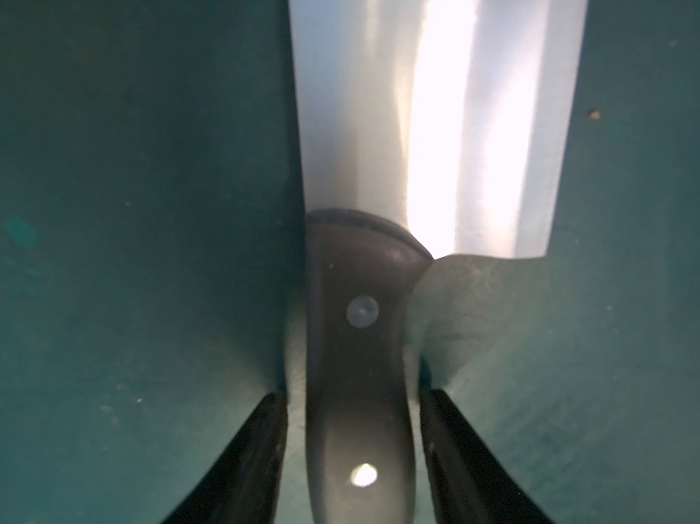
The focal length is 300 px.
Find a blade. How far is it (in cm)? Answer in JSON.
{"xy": [433, 81], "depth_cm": 6.8}
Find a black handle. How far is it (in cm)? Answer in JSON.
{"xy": [366, 260], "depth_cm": 7.2}
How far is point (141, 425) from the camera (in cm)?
10.1
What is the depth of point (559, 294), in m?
0.089
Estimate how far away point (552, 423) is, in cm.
10.3
